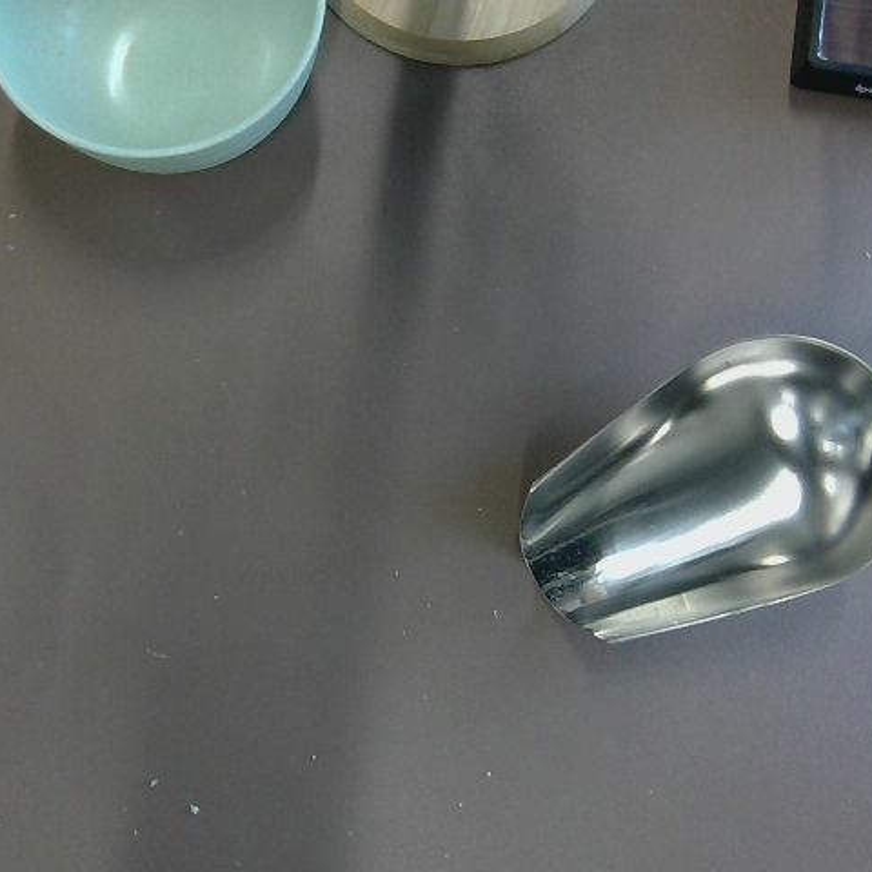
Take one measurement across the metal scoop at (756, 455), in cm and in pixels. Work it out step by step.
Actual size ≈ 9.9 cm
Edge pixels: (722, 351), (803, 592)
Size in the image = √((803 - 722)² + (592 - 351)²) = 254 px
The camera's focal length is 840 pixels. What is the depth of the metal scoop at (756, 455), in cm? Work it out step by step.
Distance from the camera = focal length · actual size / size in the image = 840 · 9.9 / 254 = 32.7 cm
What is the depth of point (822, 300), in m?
0.360
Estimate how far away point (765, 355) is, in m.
0.318
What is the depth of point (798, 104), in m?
0.372
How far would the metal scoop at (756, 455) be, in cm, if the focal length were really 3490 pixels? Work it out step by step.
Distance from the camera = focal length · actual size / size in the image = 3490 · 9.9 / 254 = 136.0 cm
